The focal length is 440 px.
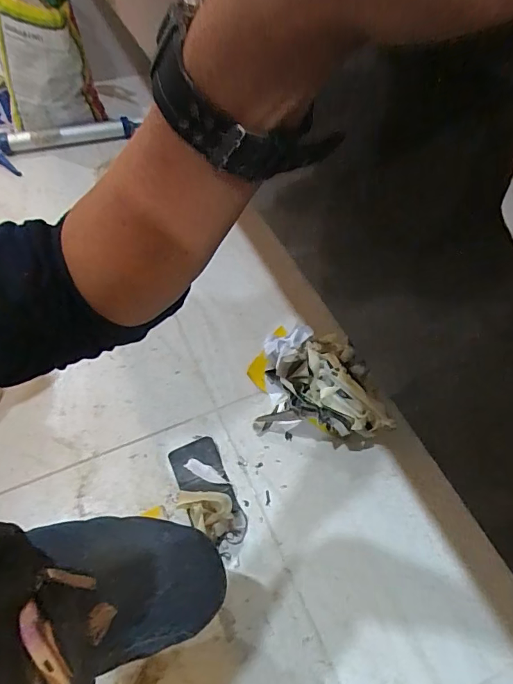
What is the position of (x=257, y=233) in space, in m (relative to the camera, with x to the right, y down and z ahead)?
(0.002, -0.275, 1.116)

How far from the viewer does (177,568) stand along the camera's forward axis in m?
0.53

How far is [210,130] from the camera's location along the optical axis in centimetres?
17.5

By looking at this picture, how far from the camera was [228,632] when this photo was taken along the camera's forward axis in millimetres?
712

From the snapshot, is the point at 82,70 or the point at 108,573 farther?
the point at 82,70

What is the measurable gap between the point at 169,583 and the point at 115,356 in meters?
0.62

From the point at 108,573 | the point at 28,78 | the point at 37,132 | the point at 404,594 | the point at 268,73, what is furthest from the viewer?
the point at 37,132

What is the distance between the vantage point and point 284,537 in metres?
0.80

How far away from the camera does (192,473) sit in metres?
0.85

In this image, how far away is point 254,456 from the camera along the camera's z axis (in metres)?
0.89

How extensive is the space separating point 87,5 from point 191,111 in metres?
1.75

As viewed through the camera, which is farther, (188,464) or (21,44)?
(21,44)

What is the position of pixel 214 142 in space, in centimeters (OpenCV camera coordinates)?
(-1.7, -8.1, 17.8)

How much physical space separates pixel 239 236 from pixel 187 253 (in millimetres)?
930

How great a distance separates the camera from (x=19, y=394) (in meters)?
0.93

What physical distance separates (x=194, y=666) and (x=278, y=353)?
547mm

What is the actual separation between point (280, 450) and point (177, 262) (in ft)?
2.34

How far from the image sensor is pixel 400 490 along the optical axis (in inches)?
33.36

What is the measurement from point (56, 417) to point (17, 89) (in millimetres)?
1014

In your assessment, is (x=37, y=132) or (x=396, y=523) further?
(x=37, y=132)

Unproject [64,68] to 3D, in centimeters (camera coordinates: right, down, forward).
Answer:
(-55.9, -79.9, 129.4)

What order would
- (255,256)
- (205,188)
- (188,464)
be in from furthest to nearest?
1. (255,256)
2. (188,464)
3. (205,188)

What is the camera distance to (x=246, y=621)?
2.372 feet
